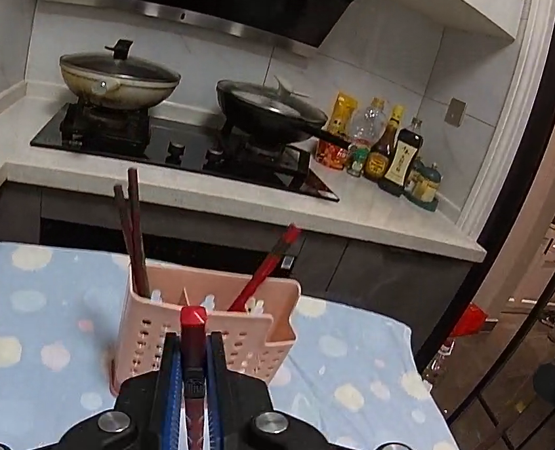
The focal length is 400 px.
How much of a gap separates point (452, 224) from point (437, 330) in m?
0.367

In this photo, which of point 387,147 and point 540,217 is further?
point 540,217

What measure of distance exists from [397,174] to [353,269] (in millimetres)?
431

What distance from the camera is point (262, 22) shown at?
1.144 meters

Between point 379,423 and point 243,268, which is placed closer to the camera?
point 379,423

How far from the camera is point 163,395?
8.3 cm

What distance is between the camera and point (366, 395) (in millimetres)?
534

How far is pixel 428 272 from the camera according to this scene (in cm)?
114.2

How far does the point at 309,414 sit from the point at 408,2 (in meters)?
1.397

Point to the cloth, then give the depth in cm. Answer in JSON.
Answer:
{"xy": [7, 376], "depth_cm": 33.3}

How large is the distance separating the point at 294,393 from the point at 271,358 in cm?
10.4

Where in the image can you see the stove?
[179, 146]

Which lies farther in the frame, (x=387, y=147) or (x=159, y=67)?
(x=387, y=147)

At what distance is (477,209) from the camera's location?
3.978 feet

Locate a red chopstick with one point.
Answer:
[192, 331]

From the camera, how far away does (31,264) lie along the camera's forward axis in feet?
1.638

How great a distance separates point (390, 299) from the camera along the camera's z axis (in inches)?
45.16

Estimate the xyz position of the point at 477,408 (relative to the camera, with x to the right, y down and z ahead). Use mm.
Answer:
(1068, 894, 1724)

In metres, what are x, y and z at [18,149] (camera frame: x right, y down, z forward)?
(-0.530, -0.165, 0.703)

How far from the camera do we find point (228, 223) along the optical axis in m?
0.868

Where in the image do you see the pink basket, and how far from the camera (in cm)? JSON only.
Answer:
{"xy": [245, 336], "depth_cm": 38.2}
